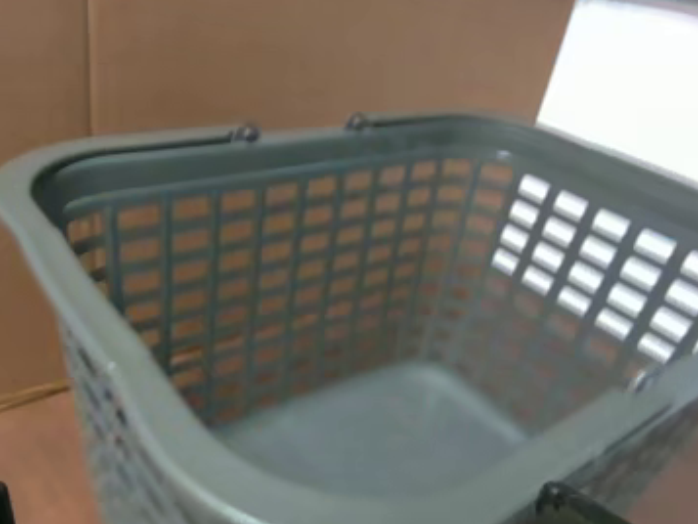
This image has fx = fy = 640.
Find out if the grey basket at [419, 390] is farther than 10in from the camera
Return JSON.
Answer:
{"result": true}
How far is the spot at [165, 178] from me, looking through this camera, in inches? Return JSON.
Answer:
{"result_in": 14.9}
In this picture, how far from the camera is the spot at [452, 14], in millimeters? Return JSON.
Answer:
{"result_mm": 667}
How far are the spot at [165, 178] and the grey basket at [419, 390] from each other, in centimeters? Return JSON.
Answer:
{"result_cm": 33.7}
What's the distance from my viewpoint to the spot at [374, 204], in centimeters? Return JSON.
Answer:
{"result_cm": 51.0}
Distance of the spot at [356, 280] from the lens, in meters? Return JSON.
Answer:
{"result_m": 0.535}
